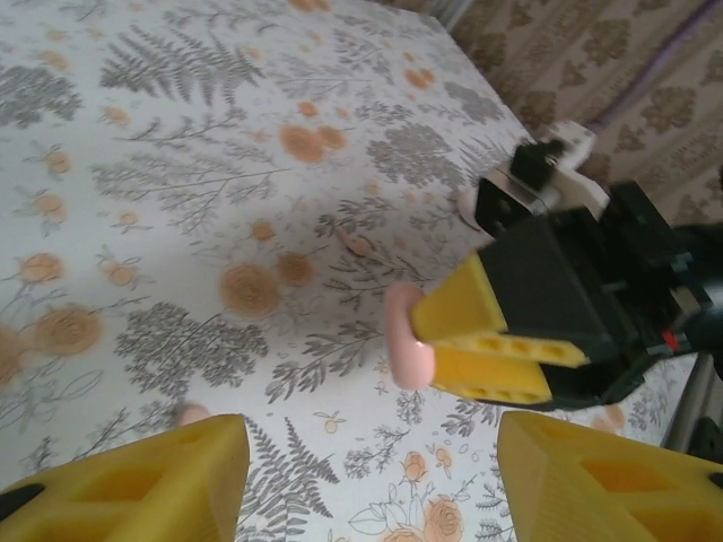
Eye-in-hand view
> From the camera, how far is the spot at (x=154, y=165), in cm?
31.2 cm
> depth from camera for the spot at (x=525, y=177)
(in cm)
23.1 cm
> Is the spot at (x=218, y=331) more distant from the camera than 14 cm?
yes
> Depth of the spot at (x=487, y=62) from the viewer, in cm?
80.6 cm
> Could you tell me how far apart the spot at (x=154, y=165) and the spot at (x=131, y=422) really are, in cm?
18.0 cm
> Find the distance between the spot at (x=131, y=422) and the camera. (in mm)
223 mm
